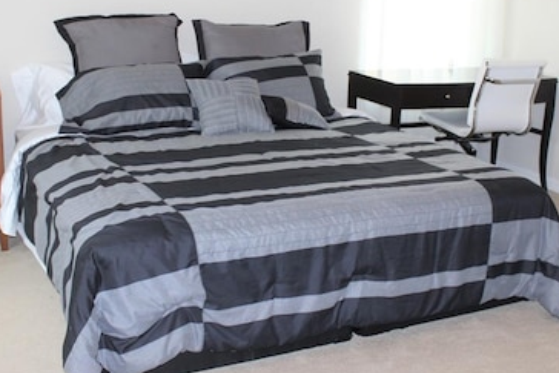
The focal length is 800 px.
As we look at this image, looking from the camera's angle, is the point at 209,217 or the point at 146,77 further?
the point at 146,77

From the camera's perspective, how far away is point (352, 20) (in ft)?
16.0

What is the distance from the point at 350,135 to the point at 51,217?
4.93 feet

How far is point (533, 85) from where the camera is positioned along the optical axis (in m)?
4.39

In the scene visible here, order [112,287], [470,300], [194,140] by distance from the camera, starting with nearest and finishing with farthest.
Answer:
[112,287], [470,300], [194,140]

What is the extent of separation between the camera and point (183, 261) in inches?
99.3

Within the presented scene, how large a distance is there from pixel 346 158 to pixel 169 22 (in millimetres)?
1390

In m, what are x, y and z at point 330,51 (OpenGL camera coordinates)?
(0.31, 0.83, -4.89)

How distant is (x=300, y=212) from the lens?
2725mm

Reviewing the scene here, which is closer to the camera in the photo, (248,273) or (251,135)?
(248,273)

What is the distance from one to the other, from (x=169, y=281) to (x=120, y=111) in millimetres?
1379

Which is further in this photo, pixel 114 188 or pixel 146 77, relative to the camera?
pixel 146 77

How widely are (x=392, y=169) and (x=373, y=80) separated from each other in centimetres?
146

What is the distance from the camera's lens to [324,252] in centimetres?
272

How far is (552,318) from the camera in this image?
10.5ft

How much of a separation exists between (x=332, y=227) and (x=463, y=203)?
550 mm

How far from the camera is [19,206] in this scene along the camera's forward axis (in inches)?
142

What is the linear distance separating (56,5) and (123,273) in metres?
2.21

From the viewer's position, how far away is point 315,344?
9.57 ft

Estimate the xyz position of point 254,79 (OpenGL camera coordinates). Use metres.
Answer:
(-0.13, 0.53, -3.97)

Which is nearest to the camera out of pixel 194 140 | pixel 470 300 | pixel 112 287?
pixel 112 287

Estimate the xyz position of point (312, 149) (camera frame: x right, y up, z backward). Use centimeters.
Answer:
(14, 16, -350)

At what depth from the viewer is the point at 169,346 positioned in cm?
254
